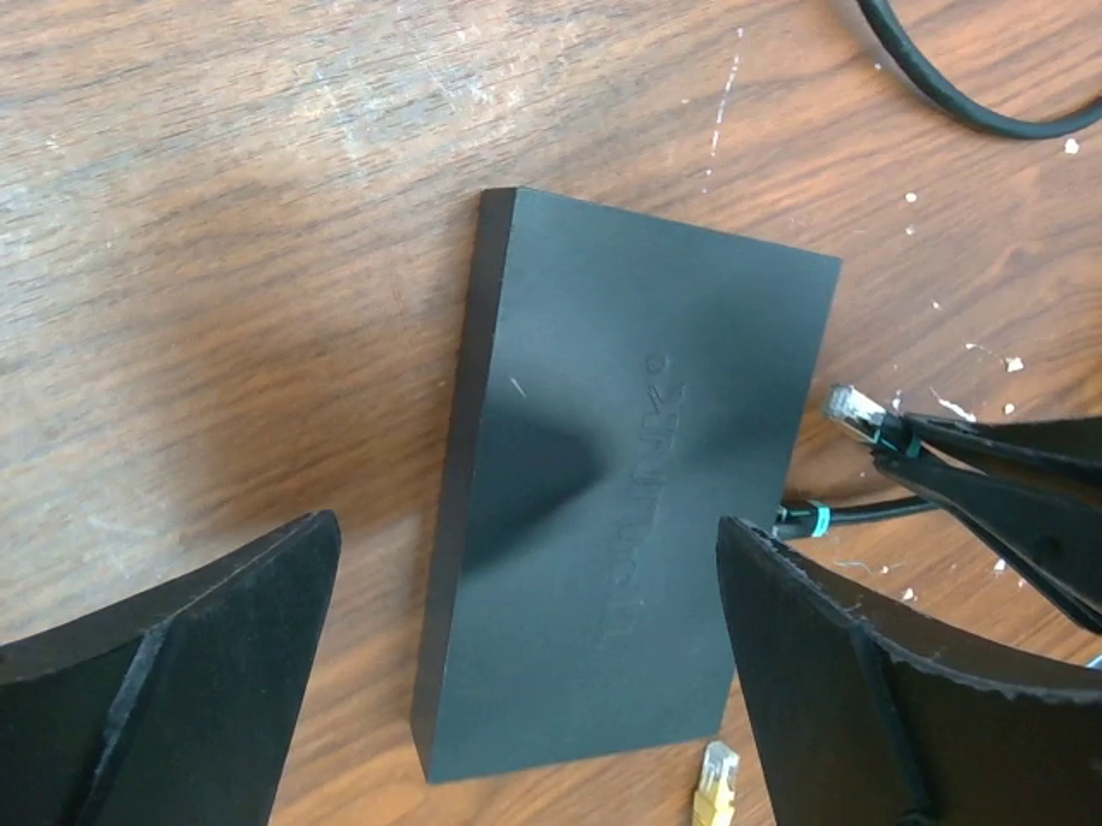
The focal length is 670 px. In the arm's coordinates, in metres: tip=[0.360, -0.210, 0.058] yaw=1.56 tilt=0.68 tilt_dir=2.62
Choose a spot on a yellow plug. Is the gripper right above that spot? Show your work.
Yellow plug: pixel (713, 801)
Where the gripper would land: (497, 497)
Offset right in the image ≈ 0.091 m
Offset up in the image ≈ -0.147 m
Image right, in the arm's axes = (cos(yaw), sin(yaw)) = (cos(1.56), sin(1.56)) = (0.011, 1.000)
Image up, in the arm's axes = (-sin(yaw), cos(yaw)) = (-1.000, 0.011)
Move = offset right · image right + offset up · image up = 0.091 · (0.011, 1.000) + (-0.147) · (-1.000, 0.011) = (0.148, 0.089) m
Goal = tip + move = (0.360, -0.210) + (0.148, 0.089) = (0.508, -0.121) m
Length of the move = √(0.148² + 0.089²) = 0.173 m
Lined up (within 0.02 m)? 0.173 ≥ 0.02, so no
